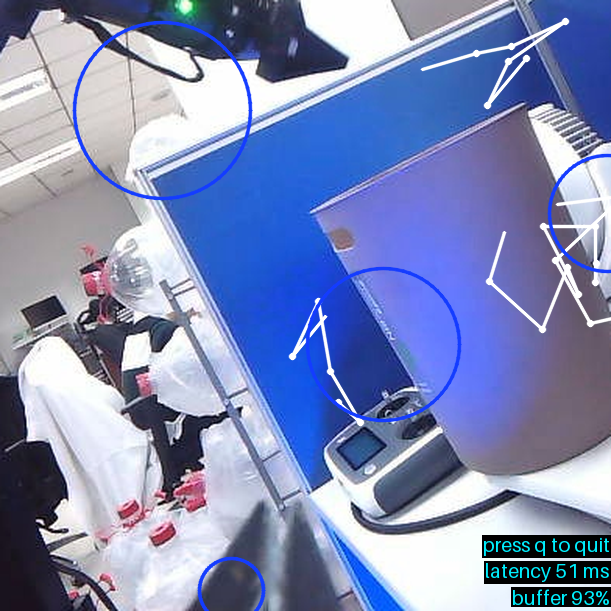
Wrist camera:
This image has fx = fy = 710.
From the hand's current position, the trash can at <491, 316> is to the right.
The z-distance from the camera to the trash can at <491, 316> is 52.2 cm.
